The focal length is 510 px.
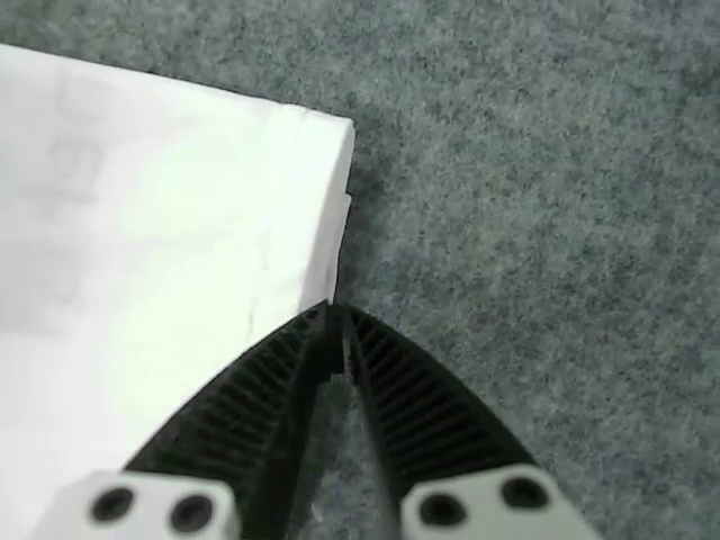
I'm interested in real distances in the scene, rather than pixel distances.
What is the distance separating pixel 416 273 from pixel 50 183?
104mm

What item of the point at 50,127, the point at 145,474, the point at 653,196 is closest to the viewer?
the point at 145,474

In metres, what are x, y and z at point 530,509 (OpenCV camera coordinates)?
(0.026, 0.036, 0.074)

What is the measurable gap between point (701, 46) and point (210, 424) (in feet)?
0.567

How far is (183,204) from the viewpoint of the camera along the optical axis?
0.138 metres

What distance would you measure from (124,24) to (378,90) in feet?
0.244

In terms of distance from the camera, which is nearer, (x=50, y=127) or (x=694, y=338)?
(x=50, y=127)

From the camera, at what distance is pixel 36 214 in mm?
137

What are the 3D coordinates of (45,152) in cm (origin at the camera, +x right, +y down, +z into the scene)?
(-8.1, -2.9, 13.5)

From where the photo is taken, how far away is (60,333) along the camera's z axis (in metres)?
0.139

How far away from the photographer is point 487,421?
0.090 metres

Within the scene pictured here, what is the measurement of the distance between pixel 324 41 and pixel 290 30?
0.033 feet

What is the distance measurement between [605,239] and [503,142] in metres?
0.043

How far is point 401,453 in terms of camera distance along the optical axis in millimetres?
86

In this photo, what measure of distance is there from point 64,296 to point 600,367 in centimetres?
15.8

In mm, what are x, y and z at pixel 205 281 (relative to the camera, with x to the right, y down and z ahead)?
(-41, 5, 139)

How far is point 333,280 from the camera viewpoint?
150 millimetres

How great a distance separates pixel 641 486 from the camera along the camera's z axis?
16.3cm

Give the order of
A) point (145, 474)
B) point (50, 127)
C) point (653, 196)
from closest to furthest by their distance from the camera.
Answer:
point (145, 474) → point (50, 127) → point (653, 196)

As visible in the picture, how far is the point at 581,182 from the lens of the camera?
0.155 metres

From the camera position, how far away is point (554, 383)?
159 mm

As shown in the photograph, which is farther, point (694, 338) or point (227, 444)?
point (694, 338)

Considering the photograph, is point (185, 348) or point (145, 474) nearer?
point (145, 474)
